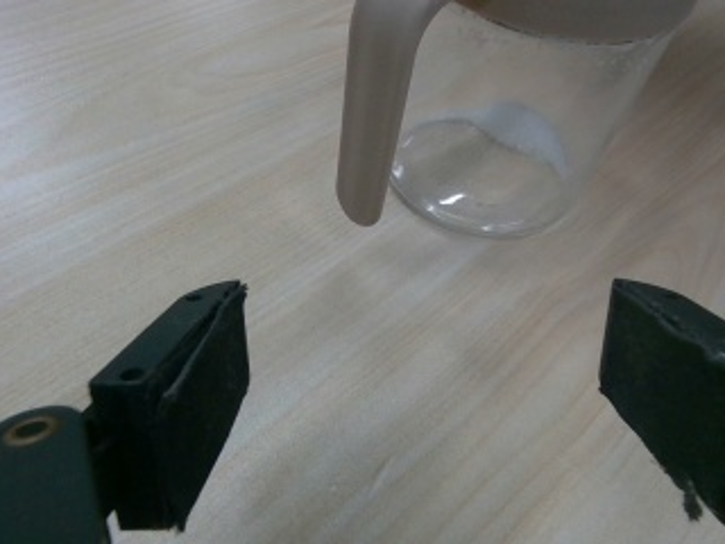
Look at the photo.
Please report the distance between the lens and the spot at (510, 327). Seen from the camera, the spot at (510, 327) lies at a depth of 15.4 cm.
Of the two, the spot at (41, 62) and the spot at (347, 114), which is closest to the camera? Looking at the spot at (41, 62) and the spot at (347, 114), the camera sits closer to the spot at (347, 114).
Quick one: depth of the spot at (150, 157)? In this image, the depth of the spot at (150, 157) is roughly 18.9 cm.
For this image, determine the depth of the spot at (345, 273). The distance between the lens and the spot at (345, 273) is 16.3 cm.
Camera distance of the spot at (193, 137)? Measured from the camera, the spot at (193, 137) is 19.7 cm away.
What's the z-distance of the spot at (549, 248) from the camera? Seen from the camera, the spot at (549, 248) lies at a depth of 17.4 cm.
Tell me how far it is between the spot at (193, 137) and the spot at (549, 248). The Euclidean distance from the spot at (193, 137) to the spot at (549, 248) measures 14.3 cm.
